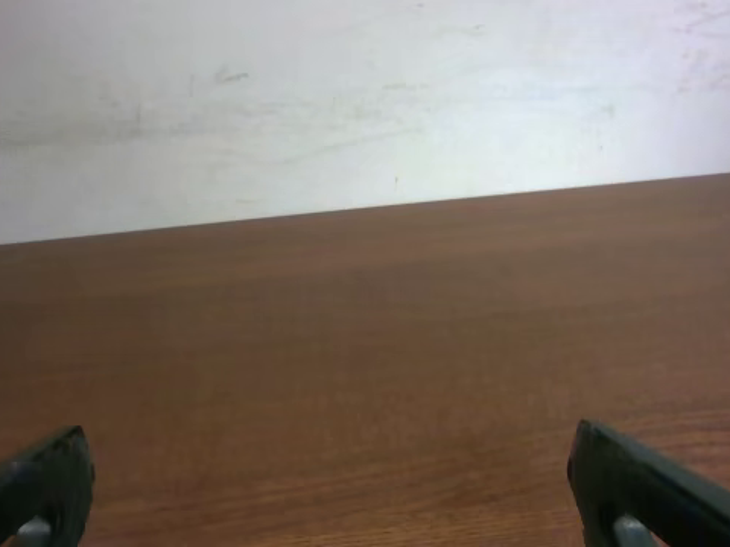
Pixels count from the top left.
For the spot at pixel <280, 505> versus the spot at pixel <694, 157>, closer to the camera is the spot at pixel <280, 505>.
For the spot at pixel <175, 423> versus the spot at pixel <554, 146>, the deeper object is the spot at pixel <554, 146>.
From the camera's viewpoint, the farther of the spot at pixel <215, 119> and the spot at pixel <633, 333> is the spot at pixel <215, 119>.
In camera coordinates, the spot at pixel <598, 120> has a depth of 62.7 centimeters.
